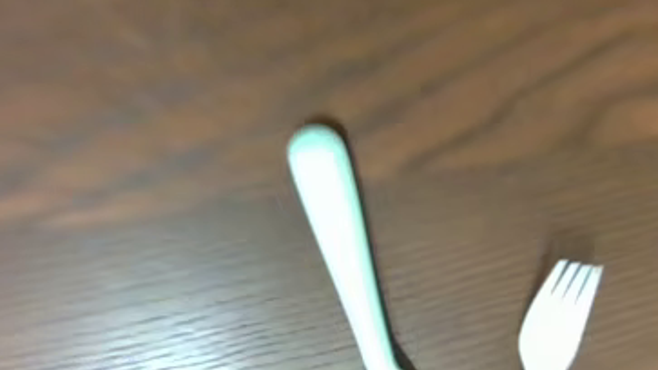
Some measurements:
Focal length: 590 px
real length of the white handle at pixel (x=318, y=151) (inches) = 4.1
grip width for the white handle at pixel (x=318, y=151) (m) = 0.019
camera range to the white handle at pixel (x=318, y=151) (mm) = 227
